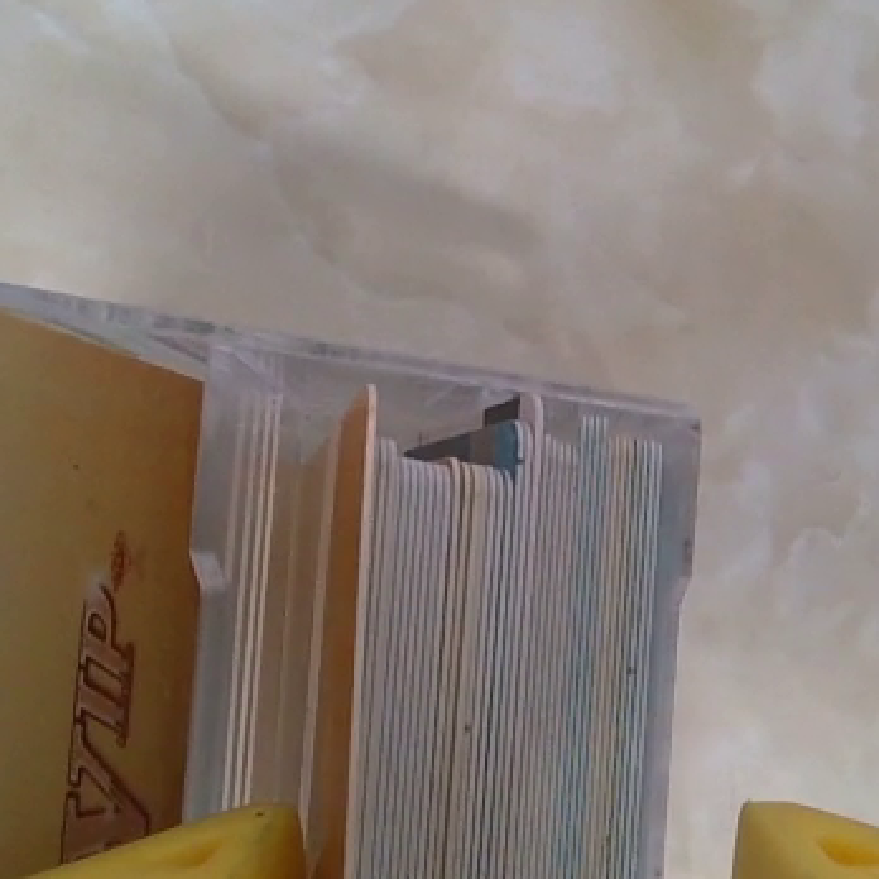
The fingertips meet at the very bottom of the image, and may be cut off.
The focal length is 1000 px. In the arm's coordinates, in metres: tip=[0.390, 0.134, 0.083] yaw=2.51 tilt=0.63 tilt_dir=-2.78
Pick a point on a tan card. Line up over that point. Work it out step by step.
Tan card: at (23, 753)
Going straight down, the gripper lands at: (522, 851)
Offset right in the image ≈ -0.043 m
Offset up in the image ≈ 0.010 m
Image right, in the arm's axes = (cos(yaw), sin(yaw)) = (cos(2.51), sin(2.51)) = (-0.807, 0.590)
Image up, in the arm's axes = (-sin(yaw), cos(yaw)) = (-0.590, -0.807)
Move = offset right * image right + offset up * image up = -0.043 * (-0.807, 0.590) + 0.010 * (-0.590, -0.807) = (0.029, -0.033) m
Goal = tip + move = (0.390, 0.134) + (0.029, -0.033) = (0.419, 0.101) m
Length of the move = sqrt(0.029^2 + (-0.033)^2) = 0.044 m
Lined up to begin with (within 0.02 m)? 0.044 >= 0.02, so no
